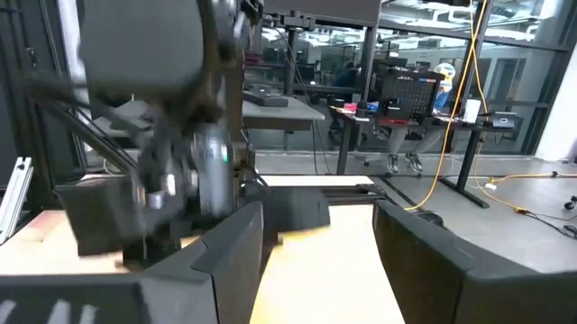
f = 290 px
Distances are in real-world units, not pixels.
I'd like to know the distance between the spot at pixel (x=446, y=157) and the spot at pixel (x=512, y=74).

About 1.61 meters.

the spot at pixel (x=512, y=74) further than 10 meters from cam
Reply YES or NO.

NO.

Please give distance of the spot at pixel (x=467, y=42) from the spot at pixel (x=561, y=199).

About 2.11 meters.

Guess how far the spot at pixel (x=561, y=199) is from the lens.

About 3.29 meters.

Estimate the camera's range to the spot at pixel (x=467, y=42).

About 3.57 meters.

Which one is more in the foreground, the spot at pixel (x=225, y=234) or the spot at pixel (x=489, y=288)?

The spot at pixel (x=489, y=288).

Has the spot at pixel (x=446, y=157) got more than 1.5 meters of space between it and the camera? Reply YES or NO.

YES.

